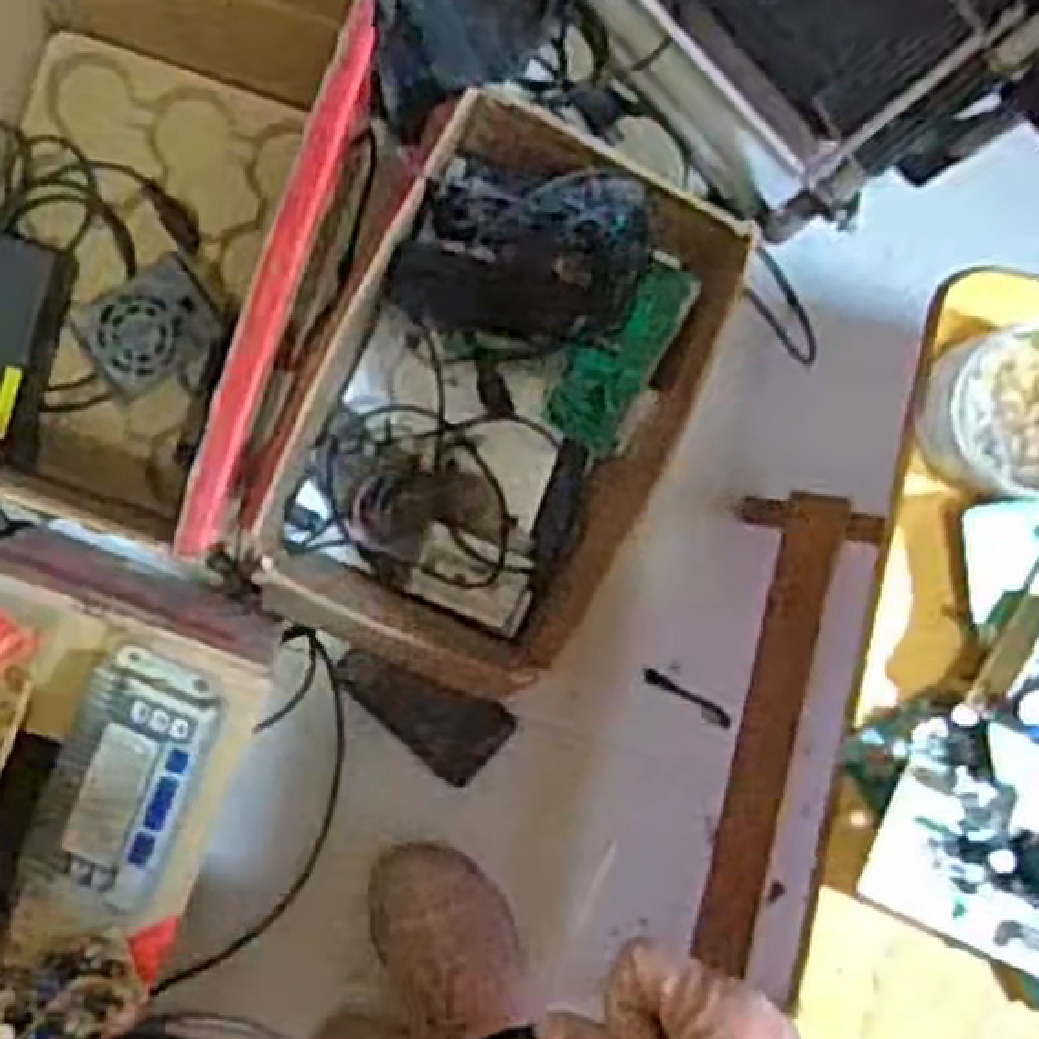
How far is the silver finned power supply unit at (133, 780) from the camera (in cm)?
96.3
